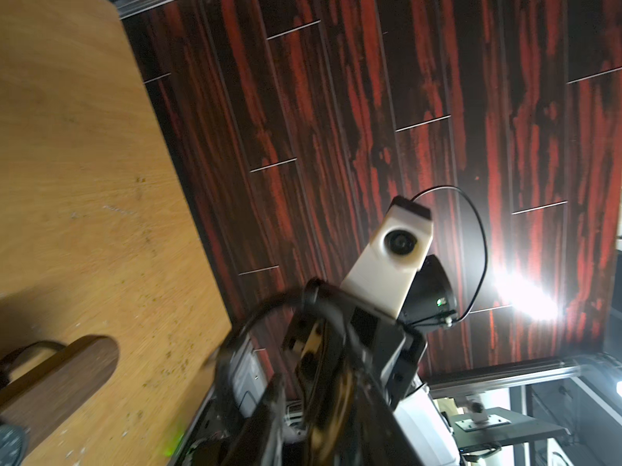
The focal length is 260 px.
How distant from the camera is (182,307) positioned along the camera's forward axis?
1.680ft

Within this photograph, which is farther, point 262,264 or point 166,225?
point 262,264

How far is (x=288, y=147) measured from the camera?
1.932 ft

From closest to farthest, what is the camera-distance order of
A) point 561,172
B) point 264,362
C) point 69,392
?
point 69,392
point 561,172
point 264,362

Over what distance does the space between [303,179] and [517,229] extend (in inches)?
20.01

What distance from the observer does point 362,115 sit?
561 mm

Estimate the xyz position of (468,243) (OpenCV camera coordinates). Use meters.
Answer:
(0.378, 0.024, 0.619)

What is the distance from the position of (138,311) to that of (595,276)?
98.5cm

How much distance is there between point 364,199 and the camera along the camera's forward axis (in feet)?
1.991

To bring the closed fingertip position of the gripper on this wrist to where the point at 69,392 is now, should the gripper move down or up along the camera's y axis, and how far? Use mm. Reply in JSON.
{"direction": "down", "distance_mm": 80}

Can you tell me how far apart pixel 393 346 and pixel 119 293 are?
1.320 feet

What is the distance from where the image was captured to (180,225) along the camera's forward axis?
556 mm

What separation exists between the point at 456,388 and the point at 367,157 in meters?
0.633

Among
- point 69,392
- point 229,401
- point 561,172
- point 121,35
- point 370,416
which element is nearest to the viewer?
point 370,416

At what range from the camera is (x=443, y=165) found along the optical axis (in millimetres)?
575

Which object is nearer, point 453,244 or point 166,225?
point 166,225

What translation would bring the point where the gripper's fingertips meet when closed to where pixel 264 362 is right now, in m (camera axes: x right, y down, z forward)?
(-0.133, 0.298, 0.654)

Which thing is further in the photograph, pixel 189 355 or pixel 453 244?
pixel 453 244

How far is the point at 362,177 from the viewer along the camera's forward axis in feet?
1.948

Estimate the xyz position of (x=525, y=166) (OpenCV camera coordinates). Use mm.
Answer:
(468, -136, 563)

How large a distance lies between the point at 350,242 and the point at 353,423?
0.546m

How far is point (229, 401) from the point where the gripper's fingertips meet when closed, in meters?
0.033

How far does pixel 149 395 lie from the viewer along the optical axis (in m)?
0.402

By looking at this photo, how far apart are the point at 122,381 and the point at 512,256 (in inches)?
31.56

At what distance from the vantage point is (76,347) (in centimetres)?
25.3

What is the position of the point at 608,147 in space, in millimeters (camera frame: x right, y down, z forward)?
(631, -170, 540)

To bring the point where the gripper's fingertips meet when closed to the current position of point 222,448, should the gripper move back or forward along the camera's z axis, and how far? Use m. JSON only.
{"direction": "back", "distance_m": 0.034}
